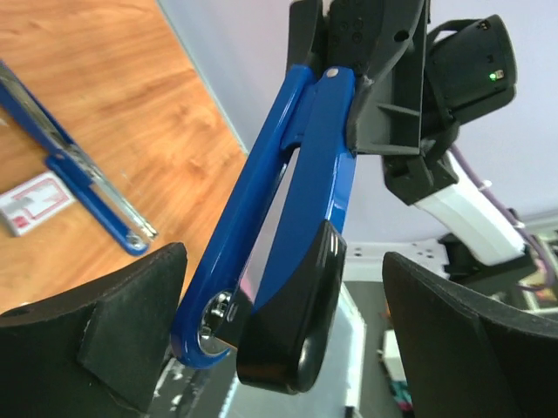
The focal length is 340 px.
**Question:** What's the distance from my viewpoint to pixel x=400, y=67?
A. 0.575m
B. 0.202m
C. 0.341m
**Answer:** B. 0.202m

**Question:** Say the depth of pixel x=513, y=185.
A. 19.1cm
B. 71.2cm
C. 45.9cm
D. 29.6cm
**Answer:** B. 71.2cm

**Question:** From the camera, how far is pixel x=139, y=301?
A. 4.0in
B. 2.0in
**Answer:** A. 4.0in

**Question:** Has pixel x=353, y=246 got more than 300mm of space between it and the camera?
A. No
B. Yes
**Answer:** B. Yes

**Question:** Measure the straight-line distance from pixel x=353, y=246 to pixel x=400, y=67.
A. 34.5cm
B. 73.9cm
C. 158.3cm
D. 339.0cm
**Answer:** A. 34.5cm

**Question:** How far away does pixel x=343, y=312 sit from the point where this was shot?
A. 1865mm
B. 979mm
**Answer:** B. 979mm

